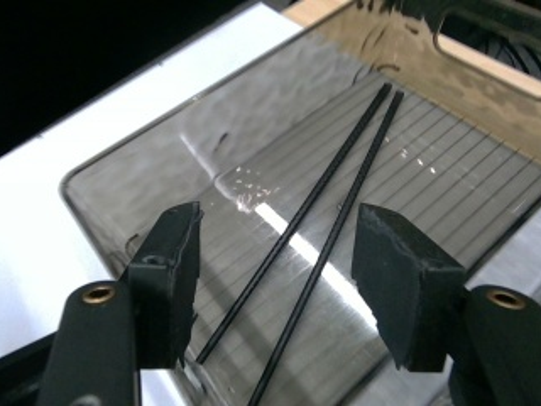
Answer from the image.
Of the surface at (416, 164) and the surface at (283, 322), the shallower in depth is the surface at (283, 322).
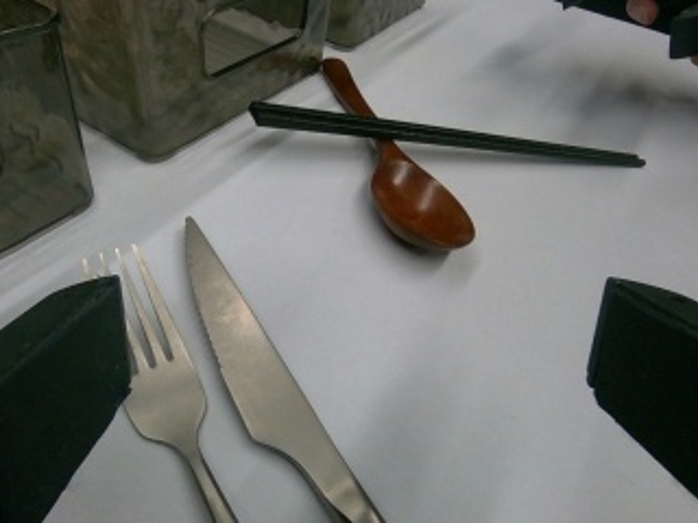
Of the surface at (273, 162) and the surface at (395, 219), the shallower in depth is the surface at (395, 219).
